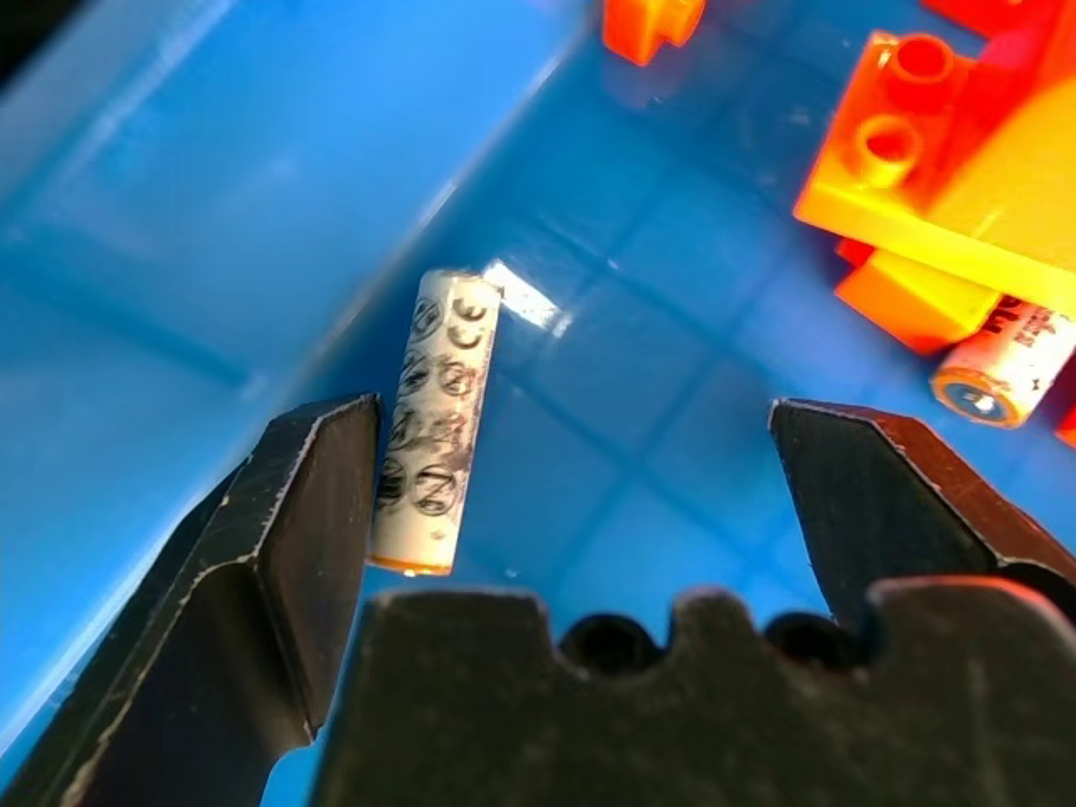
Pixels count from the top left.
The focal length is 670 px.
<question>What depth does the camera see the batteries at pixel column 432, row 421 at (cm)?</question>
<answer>It's roughly 10.4 cm from the lens.</answer>
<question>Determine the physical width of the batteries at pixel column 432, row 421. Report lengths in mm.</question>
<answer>Best guess: 14 mm.</answer>
